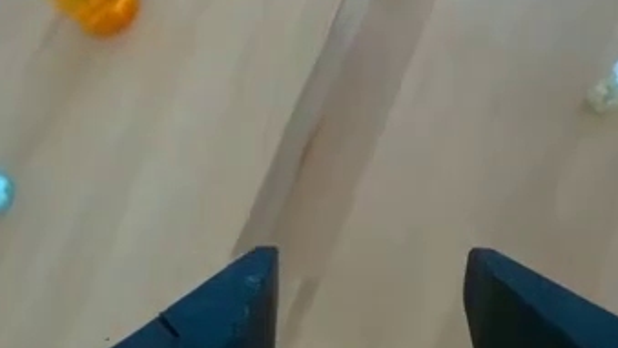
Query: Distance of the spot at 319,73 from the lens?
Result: 47.9 cm
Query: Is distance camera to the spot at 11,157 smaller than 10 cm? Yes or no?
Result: no
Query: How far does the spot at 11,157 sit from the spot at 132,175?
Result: 6.9 cm
